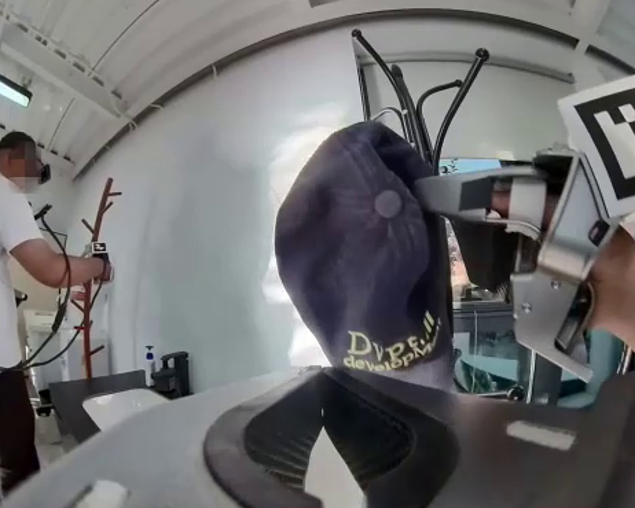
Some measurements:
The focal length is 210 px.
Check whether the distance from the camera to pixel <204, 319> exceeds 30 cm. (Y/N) Y
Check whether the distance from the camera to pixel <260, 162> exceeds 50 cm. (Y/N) Y
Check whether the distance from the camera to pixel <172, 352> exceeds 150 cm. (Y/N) N
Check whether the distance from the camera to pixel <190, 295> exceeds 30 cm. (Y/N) Y
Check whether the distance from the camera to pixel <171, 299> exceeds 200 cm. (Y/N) N
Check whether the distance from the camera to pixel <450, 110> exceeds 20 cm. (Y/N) Y
